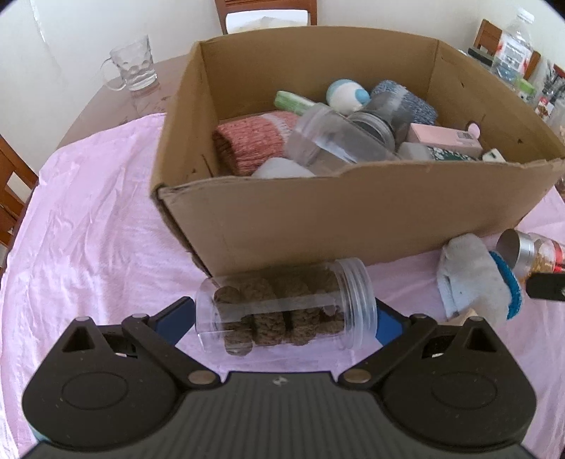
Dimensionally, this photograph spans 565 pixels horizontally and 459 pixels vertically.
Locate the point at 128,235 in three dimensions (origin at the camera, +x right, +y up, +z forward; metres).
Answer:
(-0.133, 0.002, 0.204)

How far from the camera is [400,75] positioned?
0.253m

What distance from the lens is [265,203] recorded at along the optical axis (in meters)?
0.096

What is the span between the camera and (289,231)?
0.378 ft

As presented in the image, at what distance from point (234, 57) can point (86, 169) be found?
0.225 m

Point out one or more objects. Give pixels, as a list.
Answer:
- clear jar [286,310]

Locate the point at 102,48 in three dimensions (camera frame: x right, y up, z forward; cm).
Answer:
(-74.1, 79.0, 68.5)

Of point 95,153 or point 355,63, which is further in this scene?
point 95,153

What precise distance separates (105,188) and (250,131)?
17.0 cm

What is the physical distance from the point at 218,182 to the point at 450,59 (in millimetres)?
315

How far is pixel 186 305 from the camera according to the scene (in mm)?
122

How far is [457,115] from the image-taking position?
0.236 metres

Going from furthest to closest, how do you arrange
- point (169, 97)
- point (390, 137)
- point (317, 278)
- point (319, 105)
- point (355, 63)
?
point (169, 97)
point (355, 63)
point (390, 137)
point (319, 105)
point (317, 278)

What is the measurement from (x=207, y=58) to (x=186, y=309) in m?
0.235

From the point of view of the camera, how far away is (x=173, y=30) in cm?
73.0

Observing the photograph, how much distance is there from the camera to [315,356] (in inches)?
5.99

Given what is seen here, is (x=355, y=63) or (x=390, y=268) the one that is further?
(x=355, y=63)

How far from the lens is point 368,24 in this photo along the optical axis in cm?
80.0
